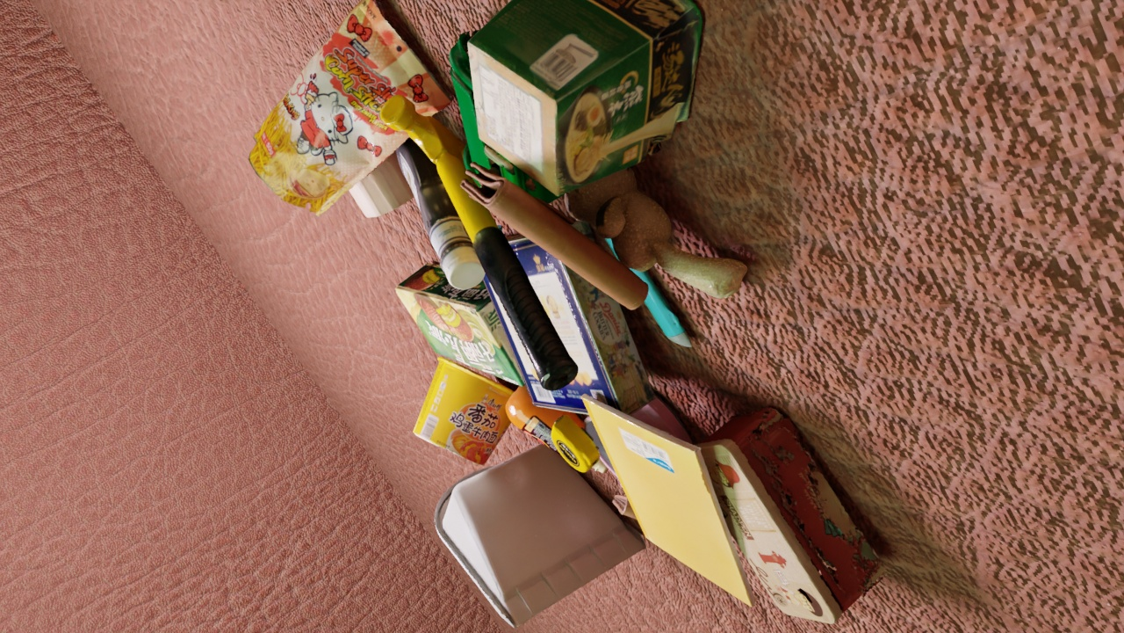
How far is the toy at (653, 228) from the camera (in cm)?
59.5
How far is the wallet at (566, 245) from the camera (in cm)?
57.7
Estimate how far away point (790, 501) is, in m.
0.637
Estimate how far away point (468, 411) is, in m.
1.046
